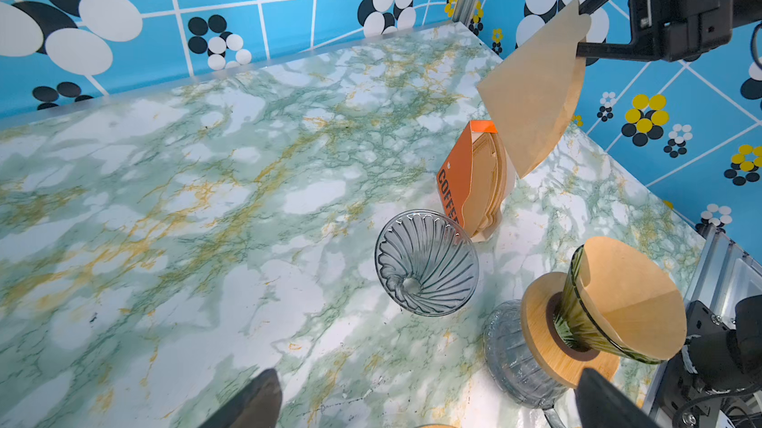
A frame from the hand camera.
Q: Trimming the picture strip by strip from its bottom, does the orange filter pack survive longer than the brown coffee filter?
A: no
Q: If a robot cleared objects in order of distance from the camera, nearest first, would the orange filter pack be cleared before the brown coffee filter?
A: no
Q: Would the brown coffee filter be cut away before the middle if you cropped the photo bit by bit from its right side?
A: yes
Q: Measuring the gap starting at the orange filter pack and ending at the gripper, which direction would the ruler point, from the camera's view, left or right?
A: left
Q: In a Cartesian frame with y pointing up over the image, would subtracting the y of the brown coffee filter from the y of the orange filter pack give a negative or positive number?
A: negative
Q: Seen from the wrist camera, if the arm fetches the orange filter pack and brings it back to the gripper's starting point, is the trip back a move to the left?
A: yes
